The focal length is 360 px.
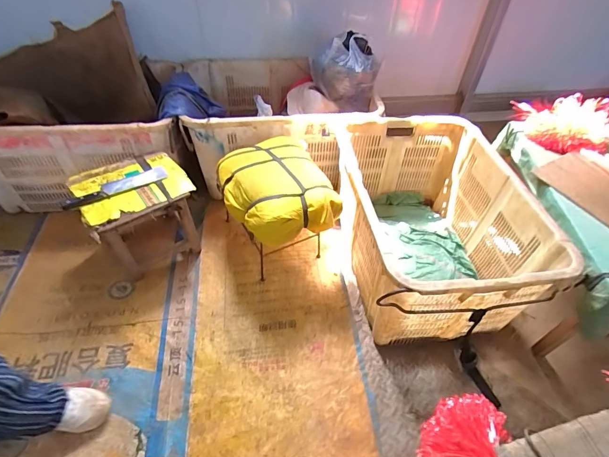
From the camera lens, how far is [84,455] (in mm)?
795

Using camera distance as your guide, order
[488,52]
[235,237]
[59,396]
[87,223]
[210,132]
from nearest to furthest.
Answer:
1. [59,396]
2. [87,223]
3. [210,132]
4. [235,237]
5. [488,52]

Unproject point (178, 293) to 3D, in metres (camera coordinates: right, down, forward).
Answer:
(-0.370, 0.194, 1.067)

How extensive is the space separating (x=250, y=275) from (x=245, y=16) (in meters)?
0.82

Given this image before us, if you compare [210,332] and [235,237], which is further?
[235,237]

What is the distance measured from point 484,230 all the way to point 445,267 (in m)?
0.17

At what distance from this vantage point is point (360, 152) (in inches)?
47.86

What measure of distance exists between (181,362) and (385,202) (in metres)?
0.89

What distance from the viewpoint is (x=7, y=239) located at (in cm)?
114.9

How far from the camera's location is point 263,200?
915mm

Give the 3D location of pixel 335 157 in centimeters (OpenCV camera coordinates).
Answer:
(10.9, -24.9, 126.3)

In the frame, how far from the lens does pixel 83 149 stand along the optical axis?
1064mm

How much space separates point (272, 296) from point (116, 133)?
64.3cm

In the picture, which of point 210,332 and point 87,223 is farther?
point 210,332

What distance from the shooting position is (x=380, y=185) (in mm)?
1294

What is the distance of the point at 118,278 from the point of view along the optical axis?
1086 mm

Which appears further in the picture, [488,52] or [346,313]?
[488,52]

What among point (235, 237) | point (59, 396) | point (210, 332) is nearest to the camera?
point (59, 396)

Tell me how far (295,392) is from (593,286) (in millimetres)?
722

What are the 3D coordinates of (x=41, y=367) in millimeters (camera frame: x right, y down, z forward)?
(-650, 344, 903)

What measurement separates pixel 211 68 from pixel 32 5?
1.755 ft

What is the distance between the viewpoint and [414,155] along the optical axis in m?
1.24

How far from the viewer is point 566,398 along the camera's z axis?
0.87 meters
